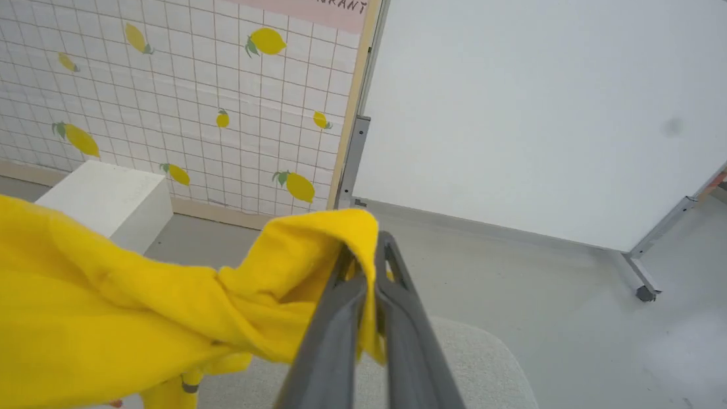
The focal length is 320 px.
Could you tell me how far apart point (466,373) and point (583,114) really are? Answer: 86.3 cm
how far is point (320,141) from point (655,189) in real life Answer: 114.4 cm
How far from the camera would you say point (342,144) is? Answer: 82.3 cm
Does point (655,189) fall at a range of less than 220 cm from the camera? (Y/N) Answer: Y
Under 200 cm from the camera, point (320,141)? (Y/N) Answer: Y
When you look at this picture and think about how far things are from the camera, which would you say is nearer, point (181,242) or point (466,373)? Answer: point (466,373)
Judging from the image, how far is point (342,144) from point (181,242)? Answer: 56.0 cm
